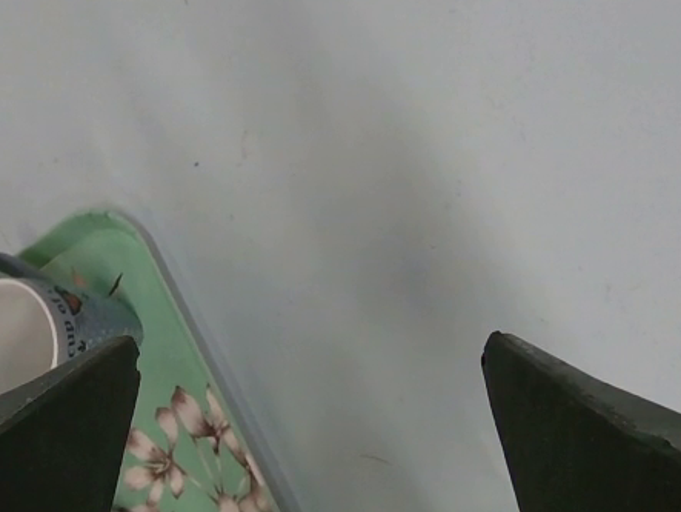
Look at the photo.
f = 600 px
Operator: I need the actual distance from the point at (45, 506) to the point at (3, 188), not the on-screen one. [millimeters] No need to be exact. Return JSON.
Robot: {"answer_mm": 373}
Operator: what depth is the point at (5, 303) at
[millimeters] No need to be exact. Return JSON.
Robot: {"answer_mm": 308}
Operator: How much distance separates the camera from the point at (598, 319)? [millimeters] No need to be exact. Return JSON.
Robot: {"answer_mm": 304}
